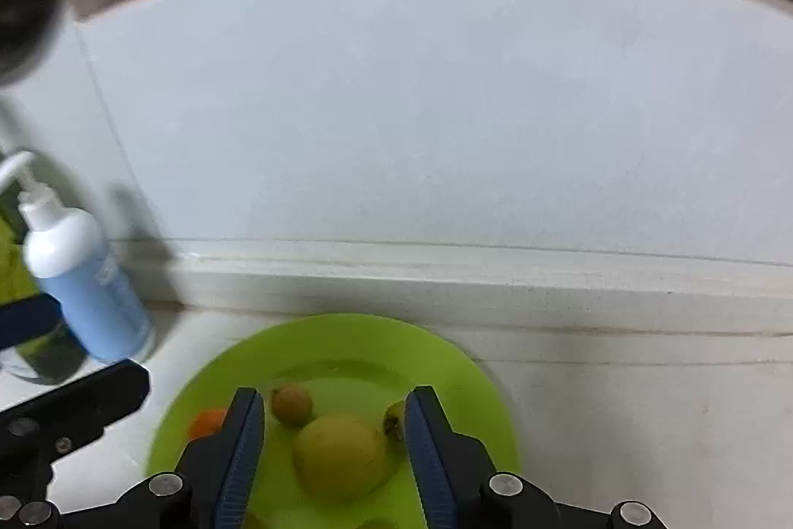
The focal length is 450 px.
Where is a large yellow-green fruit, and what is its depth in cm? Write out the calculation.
Location: (341, 455)
Edges: (294, 468), (388, 447)
Span in pixels = sqrt((388 - 294)**2 + (468 - 447)**2) = 96 px
True span ~ 4.9 cm
Distance = focal length * true span / span in pixels = 450 * 4.9 / 96 = 23.0 cm
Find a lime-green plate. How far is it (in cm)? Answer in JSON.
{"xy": [460, 375], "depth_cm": 26.8}
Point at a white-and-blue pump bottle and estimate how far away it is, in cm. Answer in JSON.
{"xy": [86, 272], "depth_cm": 27.0}
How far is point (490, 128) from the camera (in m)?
0.230
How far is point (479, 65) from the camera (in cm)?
20.7
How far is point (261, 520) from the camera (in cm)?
23.0
